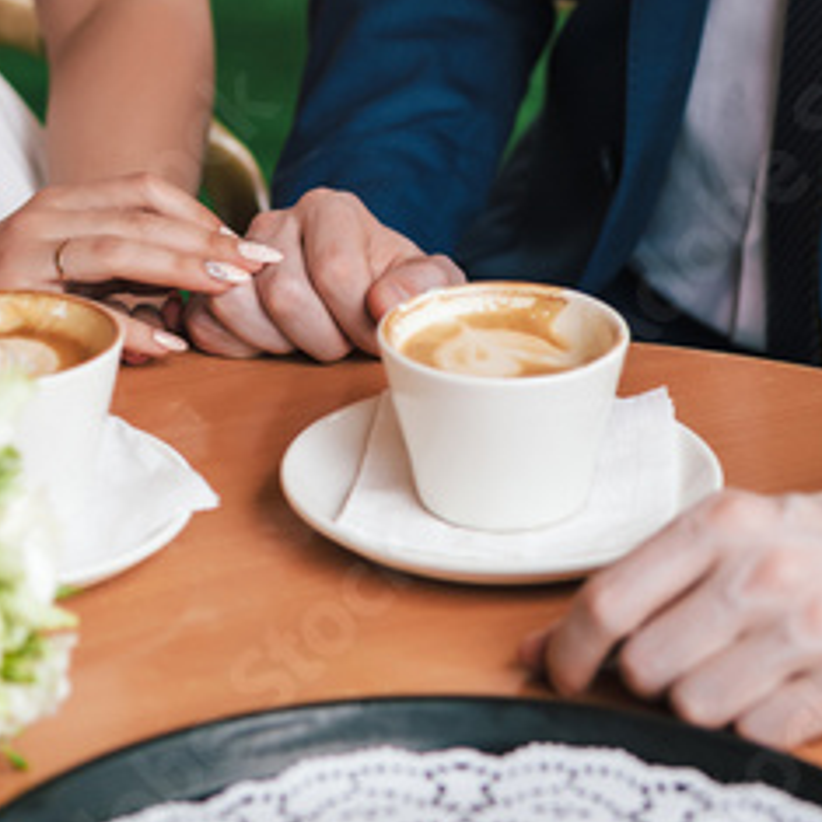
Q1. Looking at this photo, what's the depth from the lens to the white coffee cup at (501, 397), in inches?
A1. About 40.3 inches.

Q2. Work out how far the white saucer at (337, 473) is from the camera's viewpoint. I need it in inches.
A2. Depth: 43.6 inches.

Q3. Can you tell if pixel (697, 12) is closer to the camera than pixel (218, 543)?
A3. No

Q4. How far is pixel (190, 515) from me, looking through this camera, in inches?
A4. It's 42.9 inches away.

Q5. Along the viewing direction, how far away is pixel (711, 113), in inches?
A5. I'd say 57.2 inches.

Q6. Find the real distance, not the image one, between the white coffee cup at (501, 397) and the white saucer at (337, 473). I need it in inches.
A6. The distance is about 4.1 inches.

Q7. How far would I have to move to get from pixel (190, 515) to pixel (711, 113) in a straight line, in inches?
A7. Roughly 19.3 inches in a straight line.

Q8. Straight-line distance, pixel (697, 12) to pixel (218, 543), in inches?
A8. Close to 18.8 inches.

